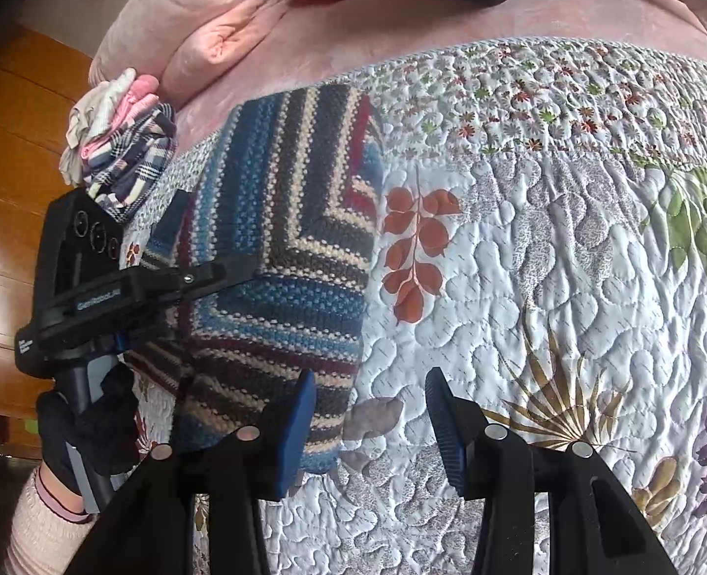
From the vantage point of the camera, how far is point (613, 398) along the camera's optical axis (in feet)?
0.366

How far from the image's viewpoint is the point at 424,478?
16.1 cm

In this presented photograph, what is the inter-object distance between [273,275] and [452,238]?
0.114 meters

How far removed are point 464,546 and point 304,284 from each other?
0.653 ft

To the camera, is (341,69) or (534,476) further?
(341,69)

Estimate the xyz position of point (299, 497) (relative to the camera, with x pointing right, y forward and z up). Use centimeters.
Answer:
(-4.6, 20.0, -16.9)

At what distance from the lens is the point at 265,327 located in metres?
0.171

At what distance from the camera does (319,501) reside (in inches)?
7.55

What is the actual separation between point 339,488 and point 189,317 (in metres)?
0.159

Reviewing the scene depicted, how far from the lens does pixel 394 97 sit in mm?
249

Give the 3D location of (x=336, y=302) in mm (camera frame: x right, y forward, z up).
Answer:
(-10, 179, -9)

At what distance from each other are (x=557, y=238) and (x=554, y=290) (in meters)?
0.032

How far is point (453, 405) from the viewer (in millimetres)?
89

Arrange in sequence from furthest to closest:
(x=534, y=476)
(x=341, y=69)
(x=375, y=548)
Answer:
(x=341, y=69), (x=375, y=548), (x=534, y=476)

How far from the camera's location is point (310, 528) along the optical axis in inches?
7.43

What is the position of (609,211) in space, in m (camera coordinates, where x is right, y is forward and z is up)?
(0.154, 0.131, 0.048)

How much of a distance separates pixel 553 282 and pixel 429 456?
0.129 m

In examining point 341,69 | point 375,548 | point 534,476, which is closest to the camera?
point 534,476

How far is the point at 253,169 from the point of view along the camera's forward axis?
0.180 m

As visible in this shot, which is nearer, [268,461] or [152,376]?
[268,461]

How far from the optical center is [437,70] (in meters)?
0.231

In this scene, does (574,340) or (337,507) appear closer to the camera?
(574,340)

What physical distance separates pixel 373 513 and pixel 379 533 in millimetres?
18
